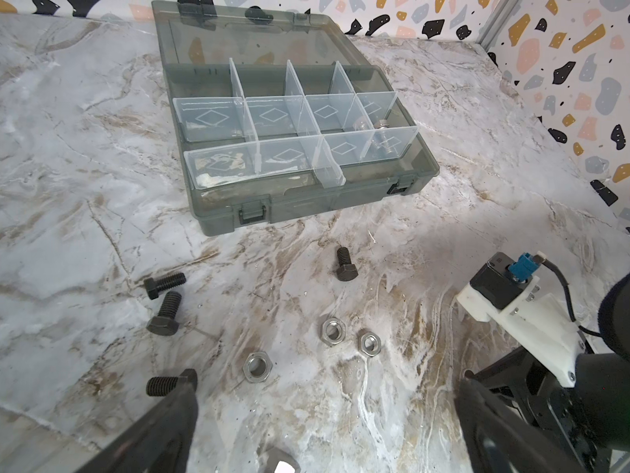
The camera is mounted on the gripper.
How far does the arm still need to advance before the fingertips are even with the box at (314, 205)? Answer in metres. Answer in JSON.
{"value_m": 0.225}
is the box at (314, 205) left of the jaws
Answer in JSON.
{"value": true}
